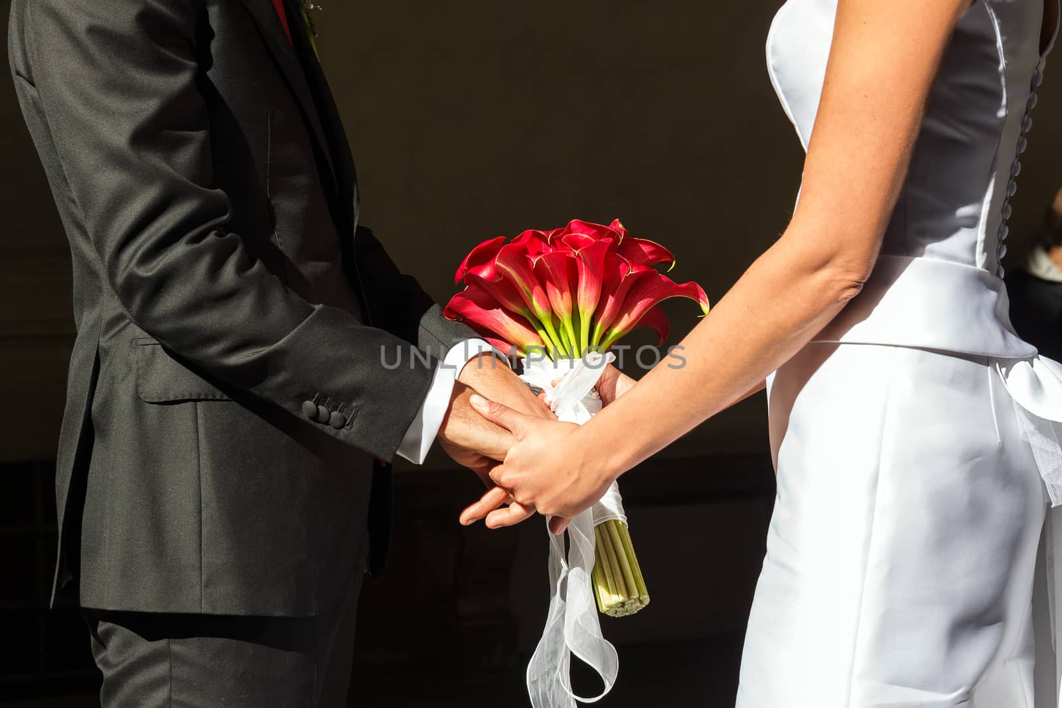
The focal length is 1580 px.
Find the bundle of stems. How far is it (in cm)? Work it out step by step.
Pixel: (617, 571)
Edge pixels: (608, 521), (624, 616)
Size in the image = sqrt((624 - 608)^2 + (616 - 521)^2) = 96 px
True size: about 7.9 cm
Distance from the camera = focal length * true size / size in the image = 1580 * 7.9 / 96 = 130.0 cm
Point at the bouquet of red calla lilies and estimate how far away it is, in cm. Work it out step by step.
Pixel: (569, 339)
Edge pixels: (553, 230), (624, 612)
Size in the image = sqrt((624 - 553)^2 + (612 - 230)^2) = 389 px
True size: about 31.9 cm
Distance from the camera = focal length * true size / size in the image = 1580 * 31.9 / 389 = 129.6 cm
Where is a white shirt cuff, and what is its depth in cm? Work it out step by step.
Pixel: (439, 400)
Edge pixels: (406, 458), (472, 339)
Size in the image = sqrt((472 - 406)^2 + (458 - 339)^2) = 136 px
True size: about 10.6 cm
Distance from the camera = focal length * true size / size in the image = 1580 * 10.6 / 136 = 123.1 cm
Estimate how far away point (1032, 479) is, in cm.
112.7
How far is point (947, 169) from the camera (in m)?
1.11
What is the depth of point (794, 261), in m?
1.12
